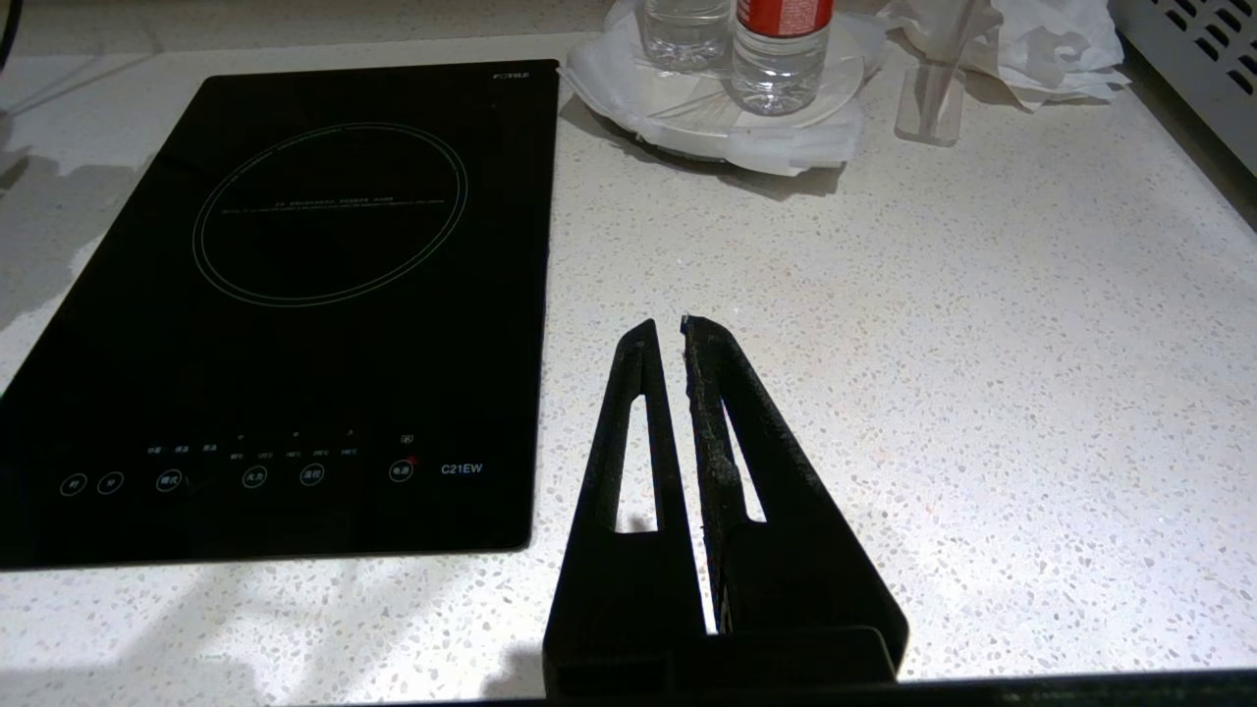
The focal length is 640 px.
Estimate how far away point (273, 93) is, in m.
0.535
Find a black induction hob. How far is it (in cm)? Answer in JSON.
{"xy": [268, 404], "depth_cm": 35.6}
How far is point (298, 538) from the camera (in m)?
0.311
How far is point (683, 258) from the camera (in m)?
0.418
